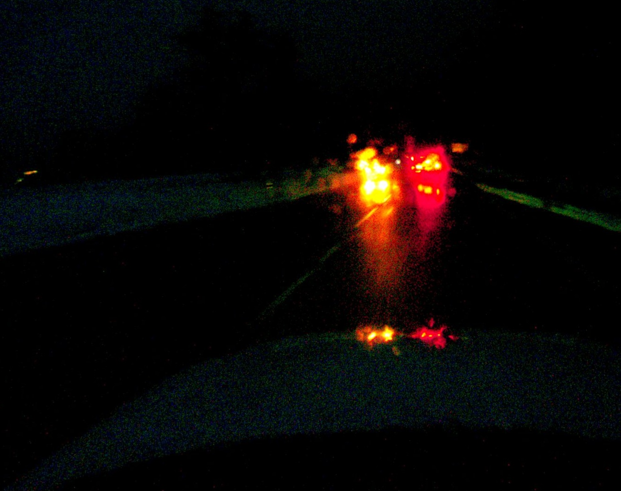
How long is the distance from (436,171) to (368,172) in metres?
8.78

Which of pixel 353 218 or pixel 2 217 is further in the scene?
pixel 2 217

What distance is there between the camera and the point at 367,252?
7647 mm

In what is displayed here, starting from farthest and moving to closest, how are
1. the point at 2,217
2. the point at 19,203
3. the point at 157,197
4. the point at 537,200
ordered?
1. the point at 19,203
2. the point at 157,197
3. the point at 2,217
4. the point at 537,200

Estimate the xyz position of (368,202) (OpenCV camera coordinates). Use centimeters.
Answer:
(225, -153, 1695)

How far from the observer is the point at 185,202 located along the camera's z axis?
19197 millimetres

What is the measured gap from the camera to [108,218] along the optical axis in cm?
1567

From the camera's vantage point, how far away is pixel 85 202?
20384mm

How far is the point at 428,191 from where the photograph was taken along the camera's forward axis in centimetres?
3196

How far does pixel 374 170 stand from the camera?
38.8 m

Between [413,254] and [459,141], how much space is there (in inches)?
2599

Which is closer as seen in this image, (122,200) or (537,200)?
(537,200)

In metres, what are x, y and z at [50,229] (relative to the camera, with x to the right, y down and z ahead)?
(-6.58, -0.56, 14.01)

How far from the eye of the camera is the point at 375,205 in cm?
1516

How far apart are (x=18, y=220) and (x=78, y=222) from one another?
1.91 m

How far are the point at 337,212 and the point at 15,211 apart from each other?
12355 millimetres

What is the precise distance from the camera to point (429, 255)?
7050 millimetres

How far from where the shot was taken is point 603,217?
30.3ft

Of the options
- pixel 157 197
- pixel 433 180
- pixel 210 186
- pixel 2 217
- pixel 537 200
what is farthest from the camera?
pixel 433 180

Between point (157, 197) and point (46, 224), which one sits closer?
point (46, 224)

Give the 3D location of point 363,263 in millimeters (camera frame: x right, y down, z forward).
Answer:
(857, 285, 6956)

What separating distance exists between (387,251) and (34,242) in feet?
30.4

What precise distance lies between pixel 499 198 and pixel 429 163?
16517mm
